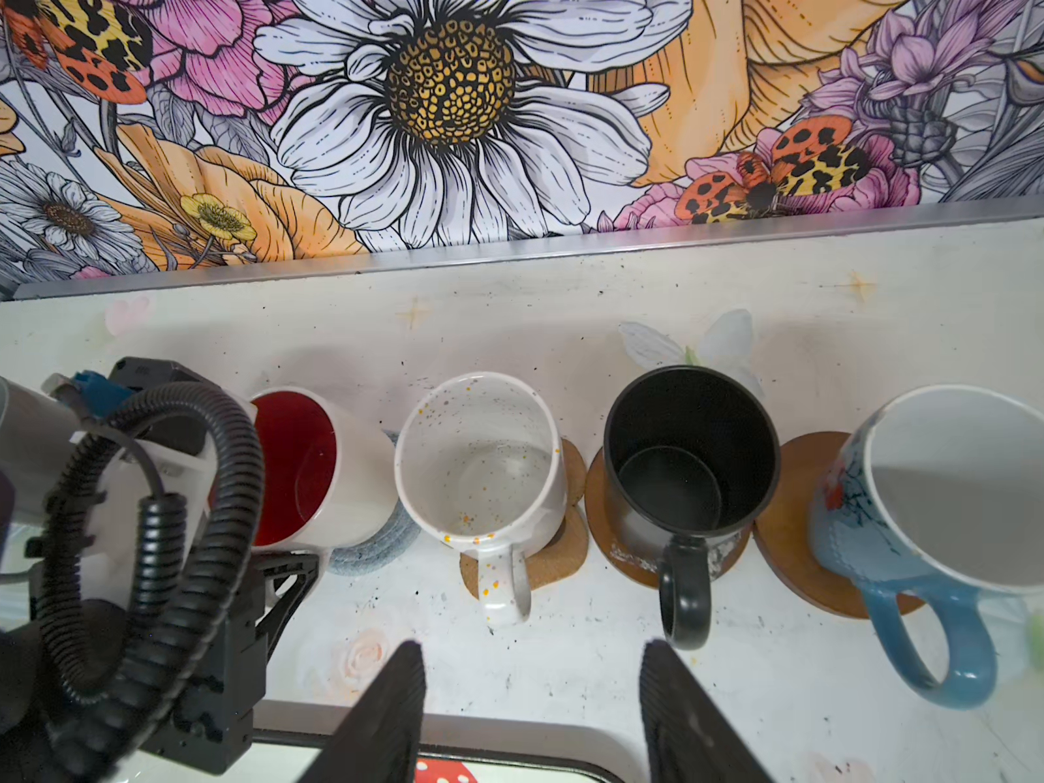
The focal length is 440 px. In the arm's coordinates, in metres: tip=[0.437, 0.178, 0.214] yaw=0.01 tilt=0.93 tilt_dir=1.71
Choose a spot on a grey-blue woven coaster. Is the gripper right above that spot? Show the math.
Grey-blue woven coaster: at (378, 549)
Spot straight below the gripper: (582, 650)
Offset right in the picture ≈ -0.143 m
Offset up in the picture ≈ 0.062 m
Picture right, in the arm's axes = (cos(yaw), sin(yaw)) = (cos(0.01), sin(0.01)) = (1.000, 0.010)
Picture up, in the arm's axes = (-sin(yaw), cos(yaw)) = (-0.010, 1.000)
Move = offset right × picture right + offset up × picture up = -0.143 × (1.000, 0.010) + 0.062 × (-0.010, 1.000) = (-0.144, 0.061) m
Target = tip + move = (0.437, 0.178) + (-0.144, 0.061) = (0.293, 0.239) m
Length of the move = √((-0.144)² + 0.061²) = 0.156 m
Lined up (within 0.02 m)? 0.156 ≥ 0.02, so no
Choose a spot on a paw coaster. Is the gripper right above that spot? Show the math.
Paw coaster: at (562, 549)
Spot straight below the gripper: (582, 650)
Offset right in the picture ≈ -0.010 m
Offset up in the picture ≈ 0.058 m
Picture right, in the arm's axes = (cos(yaw), sin(yaw)) = (cos(0.01), sin(0.01)) = (1.000, 0.010)
Picture up, in the arm's axes = (-sin(yaw), cos(yaw)) = (-0.010, 1.000)
Move = offset right × picture right + offset up × picture up = -0.010 × (1.000, 0.010) + 0.058 × (-0.010, 1.000) = (-0.011, 0.058) m
Target = tip + move = (0.437, 0.178) + (-0.011, 0.058) = (0.426, 0.236) m
Length of the move = √((-0.011)² + 0.058²) = 0.059 m
Lined up (within 0.02 m)? 0.059 ≥ 0.02, so no
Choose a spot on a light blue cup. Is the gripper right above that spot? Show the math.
Light blue cup: at (975, 488)
Spot straight below the gripper: (582, 650)
Offset right in the picture ≈ 0.197 m
Offset up in the picture ≈ 0.065 m
Picture right, in the arm's axes = (cos(yaw), sin(yaw)) = (cos(0.01), sin(0.01)) = (1.000, 0.010)
Picture up, in the arm's axes = (-sin(yaw), cos(yaw)) = (-0.010, 1.000)
Move = offset right × picture right + offset up × picture up = 0.197 × (1.000, 0.010) + 0.065 × (-0.010, 1.000) = (0.196, 0.067) m
Target = tip + move = (0.437, 0.178) + (0.196, 0.067) = (0.633, 0.245) m
Length of the move = √(0.196² + 0.067²) = 0.207 m
Lined up (within 0.02 m)? 0.207 ≥ 0.02, so no
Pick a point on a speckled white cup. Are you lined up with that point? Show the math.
Speckled white cup: at (483, 460)
Spot straight below the gripper: (582, 650)
Offset right in the picture ≈ -0.064 m
Offset up in the picture ≈ 0.116 m
Picture right, in the arm's axes = (cos(yaw), sin(yaw)) = (cos(0.01), sin(0.01)) = (1.000, 0.010)
Picture up, in the arm's axes = (-sin(yaw), cos(yaw)) = (-0.010, 1.000)
Move = offset right × picture right + offset up × picture up = -0.064 × (1.000, 0.010) + 0.116 × (-0.010, 1.000) = (-0.065, 0.115) m
Target = tip + move = (0.437, 0.178) + (-0.065, 0.115) = (0.372, 0.293) m
Length of the move = √((-0.065)² + 0.115²) = 0.132 m
Lined up (within 0.02 m)? 0.132 ≥ 0.02, so no
